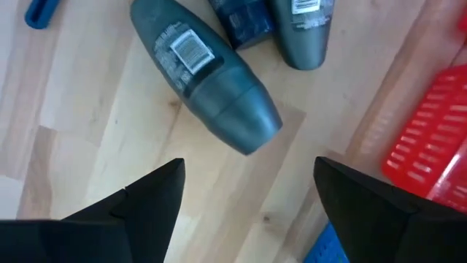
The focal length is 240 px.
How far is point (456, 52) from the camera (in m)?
0.176
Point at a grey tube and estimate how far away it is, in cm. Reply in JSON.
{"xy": [205, 73], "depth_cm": 13.2}
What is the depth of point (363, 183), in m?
0.077
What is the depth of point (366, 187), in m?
0.074
